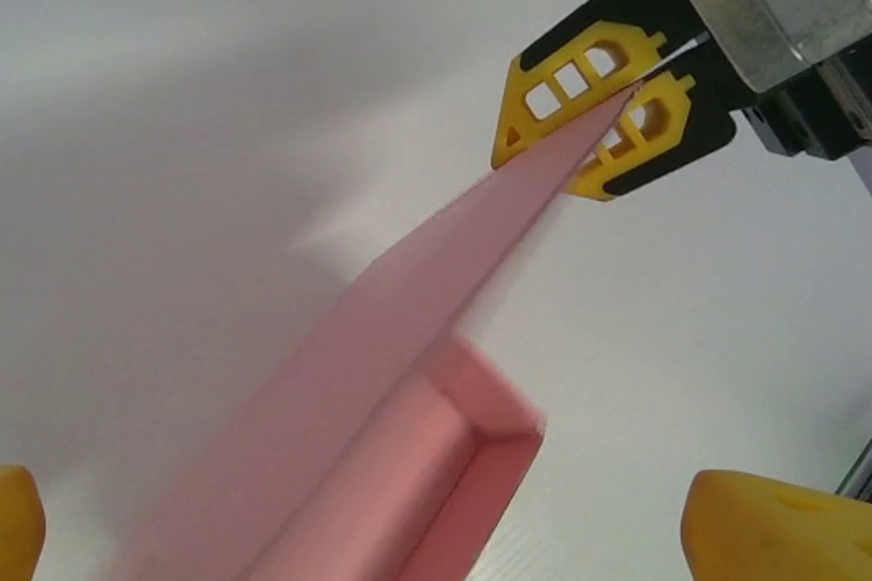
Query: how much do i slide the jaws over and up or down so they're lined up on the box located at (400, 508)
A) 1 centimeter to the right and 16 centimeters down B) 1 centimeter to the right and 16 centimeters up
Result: A
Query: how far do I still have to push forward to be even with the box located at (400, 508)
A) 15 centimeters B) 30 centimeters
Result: A
